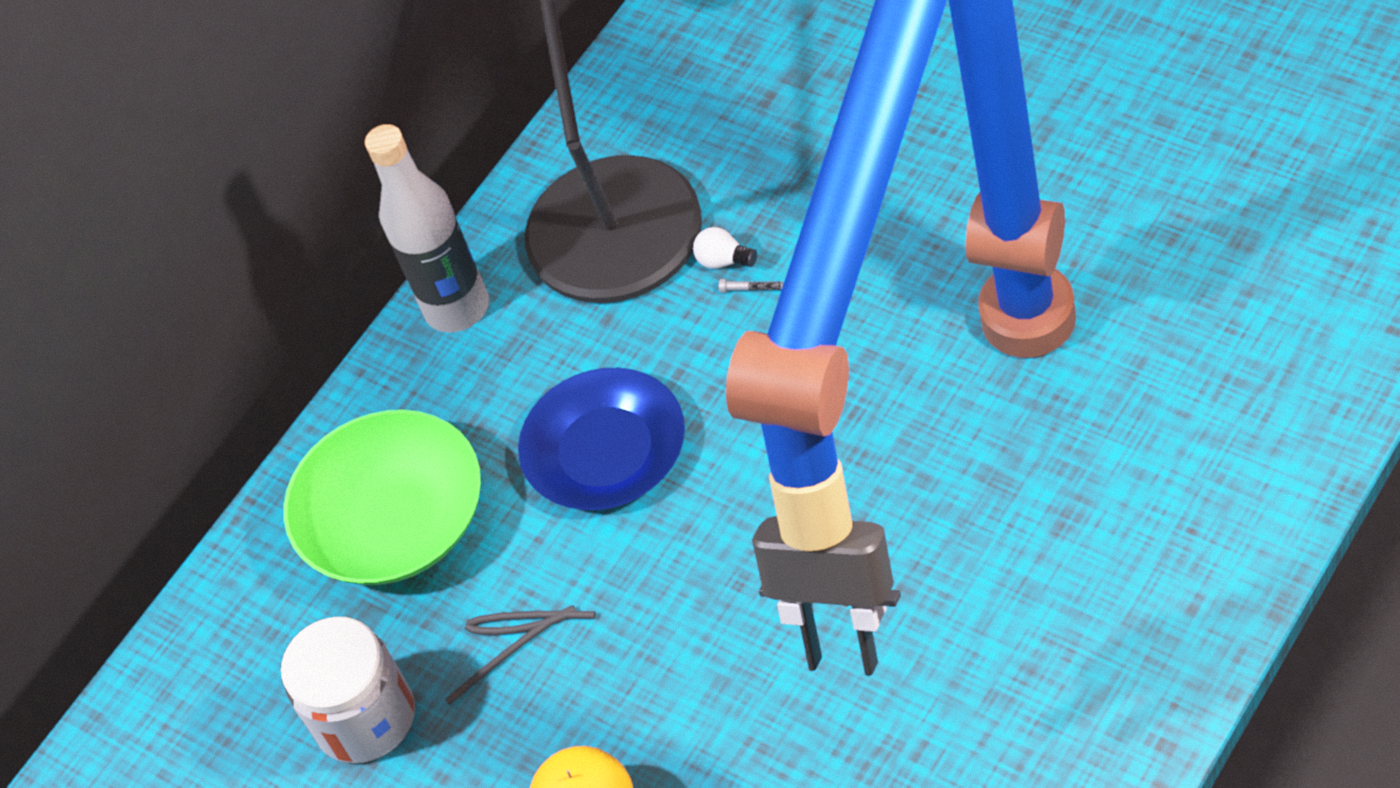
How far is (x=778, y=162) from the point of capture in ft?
8.03

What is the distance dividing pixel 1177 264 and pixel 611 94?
1.838 ft

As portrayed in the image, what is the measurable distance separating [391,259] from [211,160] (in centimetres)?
32.6

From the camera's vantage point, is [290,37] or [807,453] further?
[290,37]

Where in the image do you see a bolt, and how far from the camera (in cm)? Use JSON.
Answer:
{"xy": [748, 285], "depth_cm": 236.4}

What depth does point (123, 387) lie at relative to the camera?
239.8 centimetres

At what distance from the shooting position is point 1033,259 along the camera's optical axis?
2.17 m

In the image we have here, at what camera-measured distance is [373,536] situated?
7.529ft

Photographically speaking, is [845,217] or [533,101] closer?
[845,217]

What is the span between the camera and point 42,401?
231.2 cm

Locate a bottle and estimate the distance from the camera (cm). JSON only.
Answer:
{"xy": [426, 237], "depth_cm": 230.0}

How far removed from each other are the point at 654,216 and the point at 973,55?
0.49 m

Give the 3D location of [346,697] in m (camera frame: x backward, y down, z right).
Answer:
(-2.101, 0.233, -0.271)

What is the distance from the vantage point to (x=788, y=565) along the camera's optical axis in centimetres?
189.3

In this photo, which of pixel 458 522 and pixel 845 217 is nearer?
pixel 845 217

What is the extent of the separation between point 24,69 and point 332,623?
497 mm

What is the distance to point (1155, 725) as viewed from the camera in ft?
6.78

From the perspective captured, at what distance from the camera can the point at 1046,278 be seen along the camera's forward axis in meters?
2.23

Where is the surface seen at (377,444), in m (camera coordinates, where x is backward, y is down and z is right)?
(-2.329, 0.043, -0.274)
